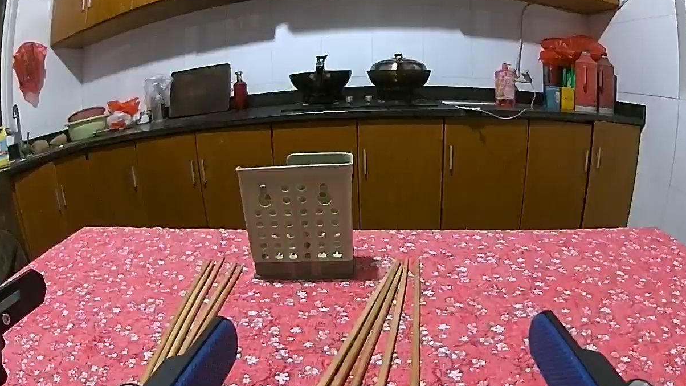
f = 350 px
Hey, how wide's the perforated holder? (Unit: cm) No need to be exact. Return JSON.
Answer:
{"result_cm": 13}
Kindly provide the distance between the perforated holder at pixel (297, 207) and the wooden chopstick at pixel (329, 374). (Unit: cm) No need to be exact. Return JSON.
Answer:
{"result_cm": 19}
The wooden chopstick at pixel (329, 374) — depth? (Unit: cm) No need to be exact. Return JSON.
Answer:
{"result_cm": 27}
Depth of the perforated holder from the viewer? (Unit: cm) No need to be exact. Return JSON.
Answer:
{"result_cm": 39}
